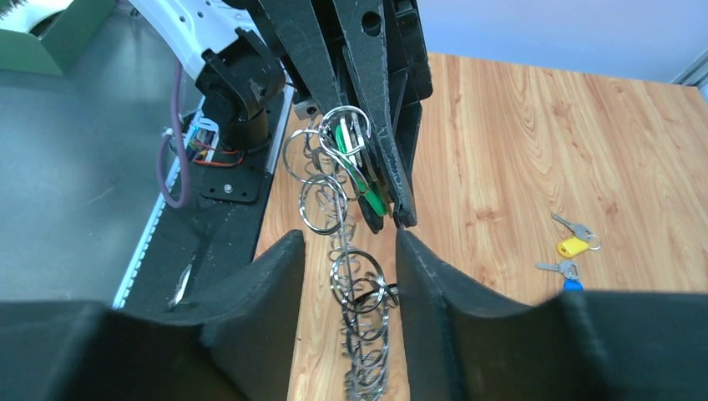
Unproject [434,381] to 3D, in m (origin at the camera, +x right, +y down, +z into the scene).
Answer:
(0.019, 0.041, 0.080)

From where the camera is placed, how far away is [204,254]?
40.5 cm

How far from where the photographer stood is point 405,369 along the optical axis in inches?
14.30

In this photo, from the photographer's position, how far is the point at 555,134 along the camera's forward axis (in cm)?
55.4

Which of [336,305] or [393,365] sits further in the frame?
[336,305]

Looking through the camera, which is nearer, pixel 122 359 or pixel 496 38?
pixel 122 359

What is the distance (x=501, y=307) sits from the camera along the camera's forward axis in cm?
6.9

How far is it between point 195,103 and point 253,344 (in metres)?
0.519

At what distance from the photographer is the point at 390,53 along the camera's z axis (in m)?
0.165

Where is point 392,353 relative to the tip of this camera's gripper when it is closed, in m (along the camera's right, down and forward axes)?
(0.050, 0.143, 0.221)

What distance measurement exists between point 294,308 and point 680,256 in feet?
1.826

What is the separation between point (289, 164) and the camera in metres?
0.482

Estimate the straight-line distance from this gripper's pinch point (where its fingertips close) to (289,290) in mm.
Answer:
37

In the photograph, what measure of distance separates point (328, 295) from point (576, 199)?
36.6 cm

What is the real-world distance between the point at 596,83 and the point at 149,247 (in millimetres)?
747

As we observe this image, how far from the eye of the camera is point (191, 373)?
0.181ft

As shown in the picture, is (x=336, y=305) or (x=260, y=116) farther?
(x=260, y=116)

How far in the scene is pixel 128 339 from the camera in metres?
0.040

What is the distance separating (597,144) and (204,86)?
22.23 inches

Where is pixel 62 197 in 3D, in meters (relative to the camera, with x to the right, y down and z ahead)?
(-0.347, -0.001, 0.427)

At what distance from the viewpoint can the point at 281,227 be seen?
435 millimetres

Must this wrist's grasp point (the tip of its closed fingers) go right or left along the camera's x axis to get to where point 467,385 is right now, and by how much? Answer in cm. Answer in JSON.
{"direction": "right", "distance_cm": 2.7}

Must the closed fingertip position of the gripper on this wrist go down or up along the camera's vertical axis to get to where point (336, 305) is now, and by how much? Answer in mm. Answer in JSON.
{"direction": "down", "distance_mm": 99}

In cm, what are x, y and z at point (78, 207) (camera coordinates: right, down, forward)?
(-32.4, 1.1, 42.2)

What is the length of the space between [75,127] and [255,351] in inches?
21.70

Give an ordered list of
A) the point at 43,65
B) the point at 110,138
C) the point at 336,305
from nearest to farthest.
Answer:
the point at 336,305 → the point at 110,138 → the point at 43,65

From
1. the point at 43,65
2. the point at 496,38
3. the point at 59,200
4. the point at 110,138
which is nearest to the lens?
the point at 59,200
